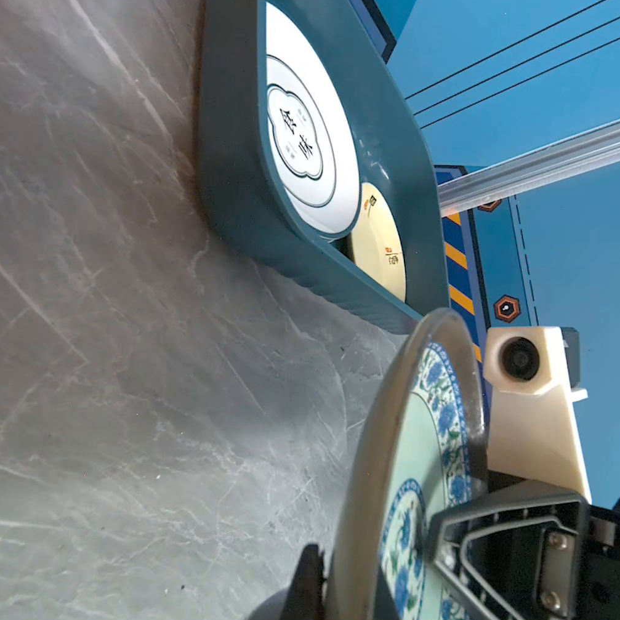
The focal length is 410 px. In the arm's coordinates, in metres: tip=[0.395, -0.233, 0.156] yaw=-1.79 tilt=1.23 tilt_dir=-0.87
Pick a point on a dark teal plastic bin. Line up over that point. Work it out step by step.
Dark teal plastic bin: at (252, 216)
Where the gripper would land: (17, 548)
Gap right in the picture ~ 0.059 m
Gap up in the picture ~ 0.162 m
Picture right, in the arm's axes = (cos(yaw), sin(yaw)) = (cos(-1.79), sin(-1.79)) = (-0.217, -0.976)
Picture up, in the arm's axes = (-sin(yaw), cos(yaw)) = (0.976, -0.217)
Move = gap right * picture right + gap up * picture up = 0.059 * (-0.217, -0.976) + 0.162 * (0.976, -0.217) = (0.145, -0.093) m
Goal = tip + move = (0.395, -0.233) + (0.145, -0.093) = (0.540, -0.326) m
Length of the move = sqrt(0.145**2 + (-0.093)**2) = 0.172 m
Lined up already (within 0.02 m)? 0.172 >= 0.02, so no
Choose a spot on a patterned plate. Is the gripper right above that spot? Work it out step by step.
Patterned plate: at (421, 485)
Where the gripper would land: (17, 548)
Gap right in the picture ~ 0.062 m
Gap up in the picture ~ 0.019 m
Picture right, in the arm's axes = (cos(yaw), sin(yaw)) = (cos(-1.79), sin(-1.79)) = (-0.217, -0.976)
Picture up, in the arm's axes = (-sin(yaw), cos(yaw)) = (0.976, -0.217)
Move = gap right * picture right + gap up * picture up = 0.062 * (-0.217, -0.976) + 0.019 * (0.976, -0.217) = (0.005, -0.065) m
Goal = tip + move = (0.395, -0.233) + (0.005, -0.065) = (0.400, -0.298) m
Length of the move = sqrt(0.005**2 + (-0.065)**2) = 0.065 m
Lined up (within 0.02 m)? 0.065 >= 0.02, so no
